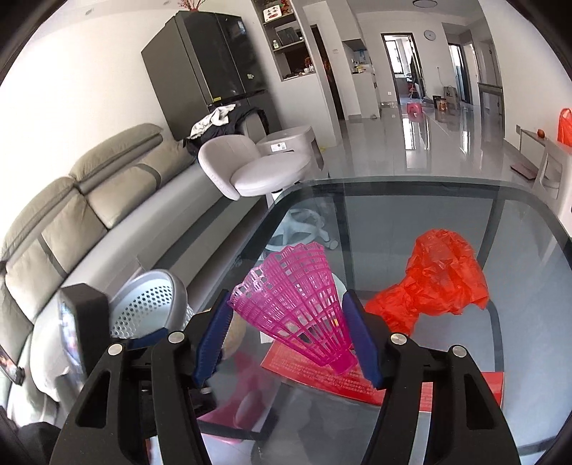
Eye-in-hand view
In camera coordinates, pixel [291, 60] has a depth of 6 ft.
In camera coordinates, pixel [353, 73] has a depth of 9 ft.
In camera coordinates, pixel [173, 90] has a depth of 4 ft.
